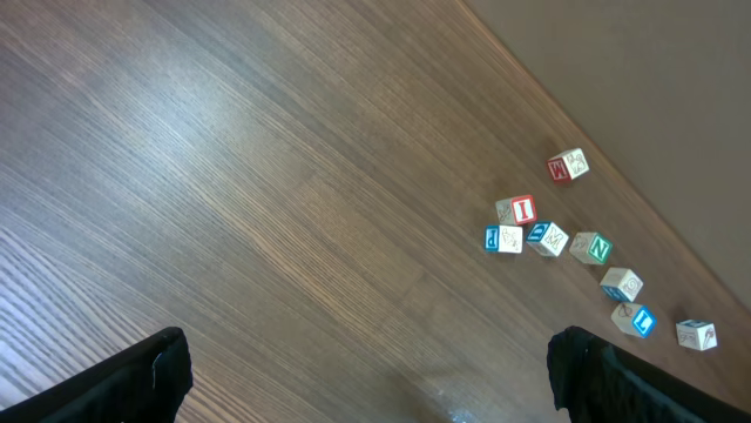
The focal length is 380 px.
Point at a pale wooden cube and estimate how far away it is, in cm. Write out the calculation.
Position in the image: (697, 335)
Endpoints: (697, 320), (697, 349)
Size in the image = 349 - 320 = 29 px
Real size ≈ 3.8 cm
Distance from the camera = focal length × real size / size in the image = 380 × 3.8 / 29 = 49.8 cm
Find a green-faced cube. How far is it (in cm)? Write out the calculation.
Position in the image: (590, 248)
Endpoints: (583, 263), (598, 233)
Size in the image = √((598 - 583)² + (263 - 233)²) = 34 px
Real size ≈ 4.2 cm
Distance from the camera = focal length × real size / size in the image = 380 × 4.2 / 34 = 46.9 cm
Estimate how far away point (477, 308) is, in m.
0.45
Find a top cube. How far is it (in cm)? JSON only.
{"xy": [567, 165], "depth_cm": 45.9}
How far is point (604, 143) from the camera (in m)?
0.51
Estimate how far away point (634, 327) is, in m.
0.47
